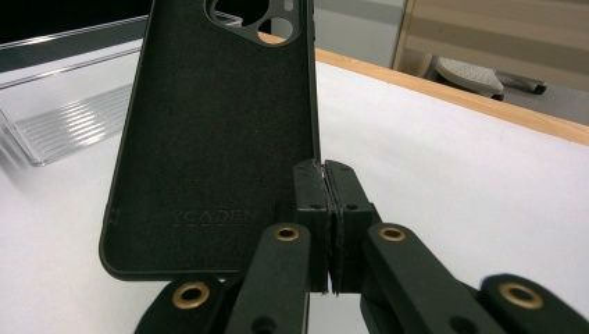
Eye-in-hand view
Input: Find the depth of point (328, 224).
Output: 77 millimetres
Input: Which is farther from the spot the photo was taken from, point (170, 141) or point (484, 160)?
Output: Point (484, 160)
Input: Where along the depth axis is point (121, 294), counting from the camera?
Output: 177 millimetres
Input: which one closer to camera, point (432, 288) or point (206, 48)?
Output: Point (432, 288)
